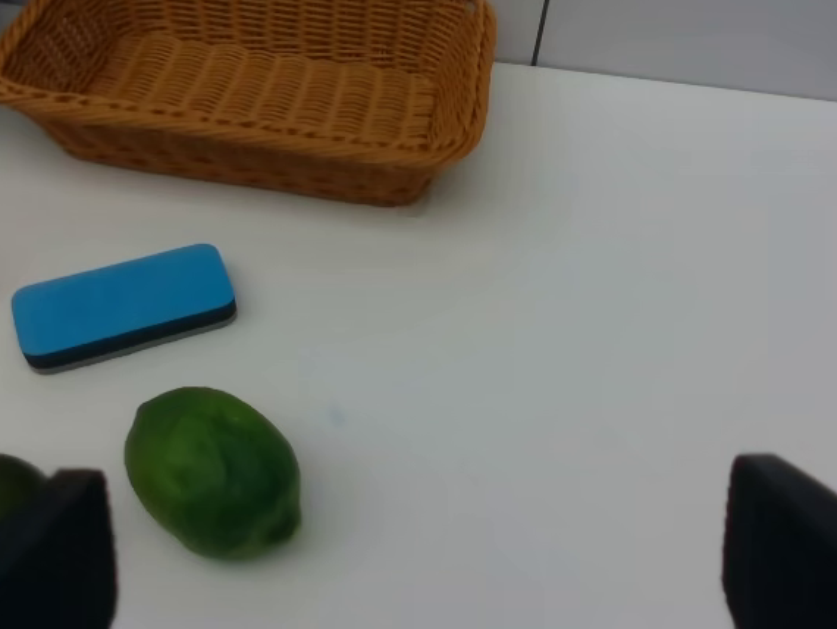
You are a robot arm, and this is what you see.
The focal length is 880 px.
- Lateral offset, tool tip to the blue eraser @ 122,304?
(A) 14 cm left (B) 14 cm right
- A
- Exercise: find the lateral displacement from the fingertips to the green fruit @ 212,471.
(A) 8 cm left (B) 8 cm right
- A
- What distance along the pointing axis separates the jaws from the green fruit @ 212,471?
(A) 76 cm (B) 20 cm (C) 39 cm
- B
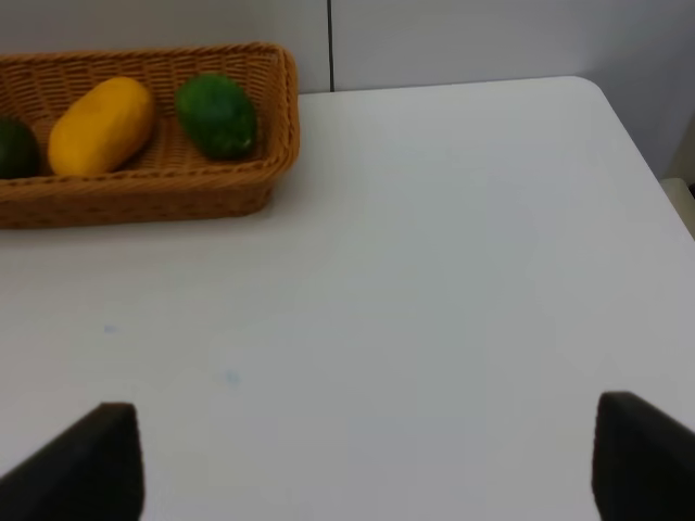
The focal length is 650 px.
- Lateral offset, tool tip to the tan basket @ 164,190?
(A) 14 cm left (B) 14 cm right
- A
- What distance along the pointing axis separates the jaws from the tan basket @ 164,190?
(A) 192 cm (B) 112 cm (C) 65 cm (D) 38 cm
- D
